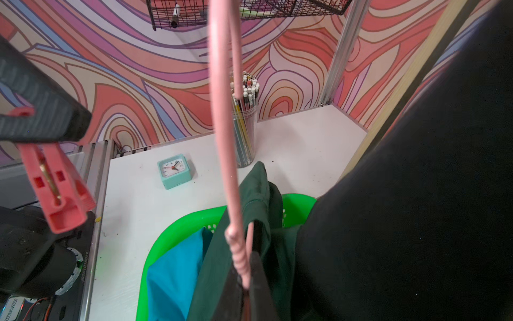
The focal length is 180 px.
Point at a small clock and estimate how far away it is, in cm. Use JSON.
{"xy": [173, 167], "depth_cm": 40.4}
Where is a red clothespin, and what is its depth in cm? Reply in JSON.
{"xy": [66, 201], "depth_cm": 9.1}
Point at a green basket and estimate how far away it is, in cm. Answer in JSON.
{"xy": [298, 203], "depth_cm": 28.5}
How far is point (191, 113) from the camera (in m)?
0.538
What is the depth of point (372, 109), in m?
0.556
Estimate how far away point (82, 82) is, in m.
0.392
